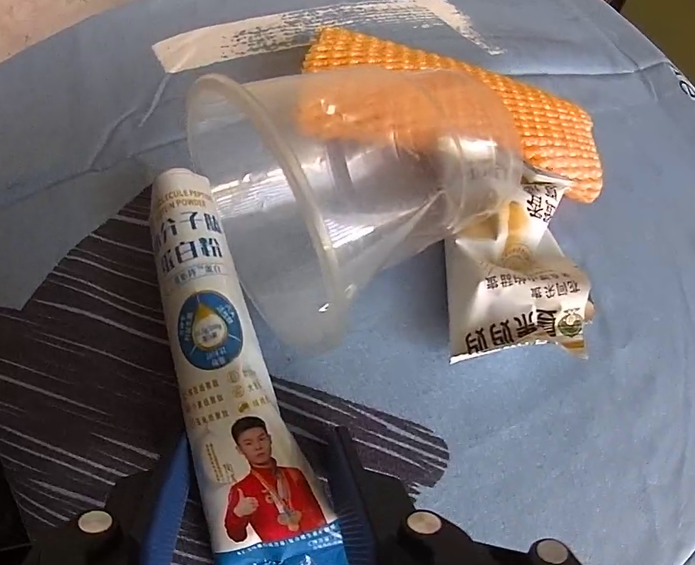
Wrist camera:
Input: Work out how far the spot at pixel (2,130) is from the camera's viewpoint.
Output: 15.9 cm
Input: Could you work out the distance between the spot at pixel (468,238) and the spot at pixel (498,234)?
Output: 1.1 cm
Input: Could you estimate how far the spot at pixel (529,126) is from the camera?
Output: 16.9 cm
Input: What distance separates the spot at pixel (529,126) from the spot at pixel (515,27)?
Output: 15.2 cm
Input: Answer this for the image: the spot at pixel (468,238) closer to the camera than the spot at pixel (356,464)? (Y/N)
Output: N
